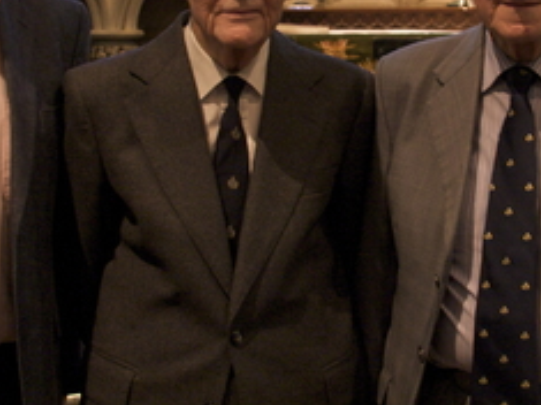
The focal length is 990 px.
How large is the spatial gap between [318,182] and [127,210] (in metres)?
0.34

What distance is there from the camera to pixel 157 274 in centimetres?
168

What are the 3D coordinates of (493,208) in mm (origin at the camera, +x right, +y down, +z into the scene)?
(360, 10, 1575)

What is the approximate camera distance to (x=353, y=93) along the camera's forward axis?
1.78 metres

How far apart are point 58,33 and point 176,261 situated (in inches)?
22.6

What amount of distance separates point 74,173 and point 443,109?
25.6 inches

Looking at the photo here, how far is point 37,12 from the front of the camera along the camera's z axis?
1.92m

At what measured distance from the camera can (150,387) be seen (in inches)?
65.7

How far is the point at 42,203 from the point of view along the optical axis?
1801 mm

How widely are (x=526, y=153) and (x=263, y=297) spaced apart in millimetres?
486

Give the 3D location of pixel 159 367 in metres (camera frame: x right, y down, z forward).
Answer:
(-0.17, 0.26, 1.66)

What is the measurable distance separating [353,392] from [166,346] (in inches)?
12.6

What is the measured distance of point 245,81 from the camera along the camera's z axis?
5.68ft

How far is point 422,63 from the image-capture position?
1.72 metres

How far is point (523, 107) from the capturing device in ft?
5.24

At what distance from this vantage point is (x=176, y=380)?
5.43 ft

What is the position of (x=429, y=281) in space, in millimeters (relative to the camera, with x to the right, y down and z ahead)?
(255, 127, 1589)

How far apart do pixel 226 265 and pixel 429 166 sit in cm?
37
